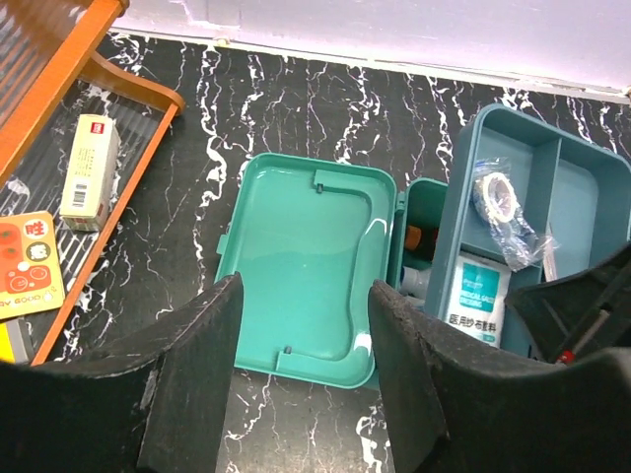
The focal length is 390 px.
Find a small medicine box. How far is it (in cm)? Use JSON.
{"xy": [89, 168], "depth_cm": 39.0}
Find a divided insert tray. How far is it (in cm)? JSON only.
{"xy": [567, 187], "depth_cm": 32.3}
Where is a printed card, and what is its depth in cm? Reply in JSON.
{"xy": [25, 266], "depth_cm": 39.0}
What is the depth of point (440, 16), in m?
0.538
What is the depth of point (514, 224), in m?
0.291
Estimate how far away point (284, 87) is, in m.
0.540
